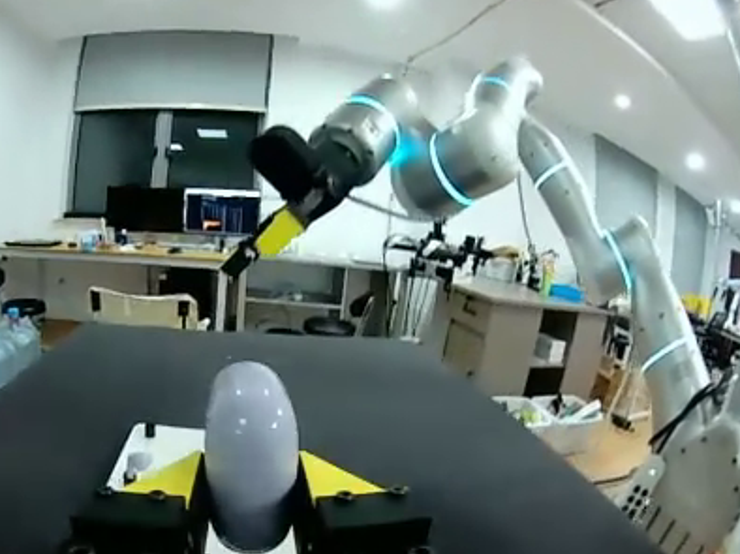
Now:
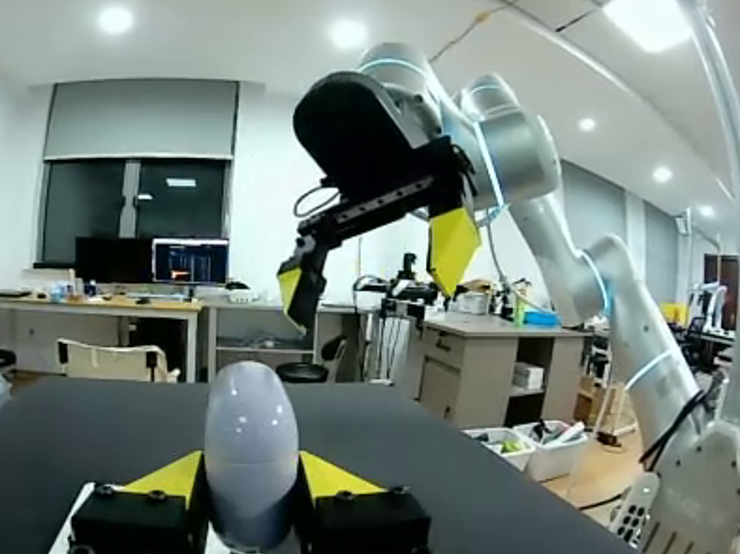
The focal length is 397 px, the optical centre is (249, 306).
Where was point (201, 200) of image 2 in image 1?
[234, 151]
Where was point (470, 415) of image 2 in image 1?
[491, 381]
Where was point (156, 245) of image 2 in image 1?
[188, 195]
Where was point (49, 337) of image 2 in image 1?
[80, 285]
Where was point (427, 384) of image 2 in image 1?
[451, 346]
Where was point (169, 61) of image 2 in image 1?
[202, 14]
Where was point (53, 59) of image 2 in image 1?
[82, 12]
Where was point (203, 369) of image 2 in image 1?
[232, 317]
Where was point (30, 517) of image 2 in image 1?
[79, 459]
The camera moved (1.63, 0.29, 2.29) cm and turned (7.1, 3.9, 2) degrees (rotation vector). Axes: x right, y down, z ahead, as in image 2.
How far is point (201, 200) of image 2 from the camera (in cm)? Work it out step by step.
Match in image 1: (234, 151)
Lens distortion: too large to triangulate
Depth ≈ 289.6 cm
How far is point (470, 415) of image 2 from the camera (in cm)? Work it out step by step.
Match in image 1: (491, 381)
Lens distortion: too large to triangulate
Depth ≈ 164.9 cm
